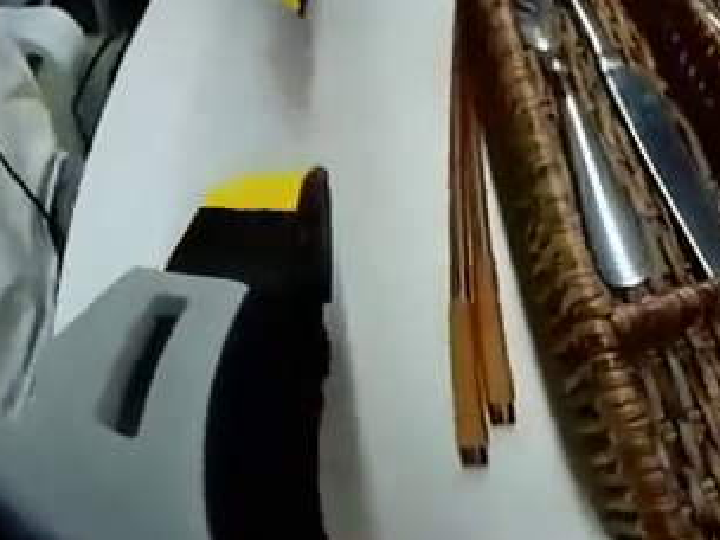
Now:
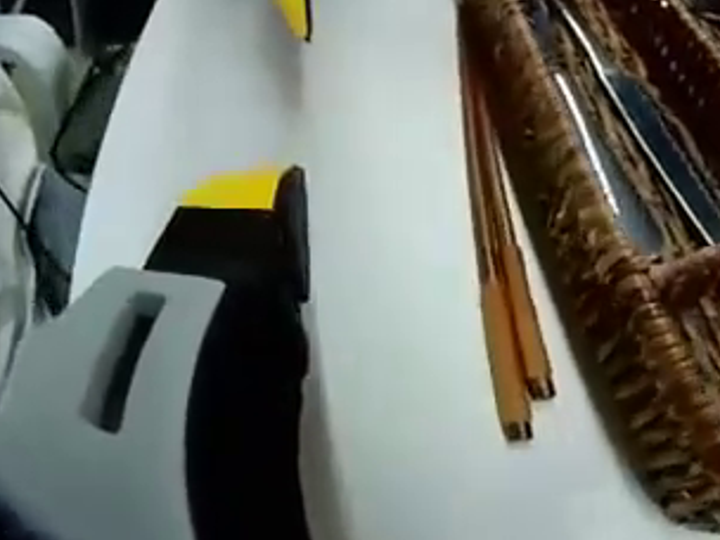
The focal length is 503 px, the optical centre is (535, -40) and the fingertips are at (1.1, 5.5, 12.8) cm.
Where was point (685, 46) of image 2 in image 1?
[695, 37]
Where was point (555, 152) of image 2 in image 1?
[528, 164]
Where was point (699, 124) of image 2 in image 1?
[707, 126]
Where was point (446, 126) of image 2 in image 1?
[436, 125]
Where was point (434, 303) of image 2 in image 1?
[412, 314]
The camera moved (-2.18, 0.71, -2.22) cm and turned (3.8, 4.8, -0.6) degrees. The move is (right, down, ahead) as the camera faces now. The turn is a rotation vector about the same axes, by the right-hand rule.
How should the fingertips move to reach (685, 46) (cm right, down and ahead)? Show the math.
In image 1: (695, 37)
Lens distortion: small
With the camera's turn undone = (695, 37) rotated by (-3.8, -4.8, 0.6) degrees = (650, 71)
Parallax in x = 650 - 685 = -35 px
Pixels from centre = 650 - 535 = 115 px
Depth = (focal length * move right - pixels from centre * move ahead) / parallax = (503 * (-2.18) - 115 * (-2.22)) / (-35) = (-1096.54 - (-255.3)) / (-35) = -841.24 / (-35) = 24.0 cm
Right of the camera ≈ 7.5 cm
Down from the camera ≈ 4.3 cm
From the fingertips = (right, down, depth) - fingertips = (7.5, 4.3, 24.0) - (1.1, 5.5, 12.8) = (6.4, -1.2, 11.2) cm
Between the fingers? no
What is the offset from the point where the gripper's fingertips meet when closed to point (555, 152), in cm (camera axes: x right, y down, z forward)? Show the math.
In image 1: (528, 164)
Lens distortion: small
With the camera's turn undone = (528, 164) rotated by (-3.8, -4.8, 0.6) degrees = (482, 205)
Parallax in x = 482 - 555 = -73 px
Pixels from centre = 482 - 535 = -53 px
Depth = (focal length * move right - pixels from centre * move ahead) / parallax = (503 * (-2.18) - (-53) * (-2.22)) / (-73) = (-1096.54 - 117.66) / (-73) = -1214.2 / (-73) = 16.6 cm
Right of the camera ≈ 0.7 cm
Down from the camera ≈ 6.8 cm
From the fingertips = (right, down, depth) - fingertips = (0.7, 6.8, 16.6) - (1.1, 5.5, 12.8) = (-0.4, 1.3, 3.8) cm
Between the fingers? no
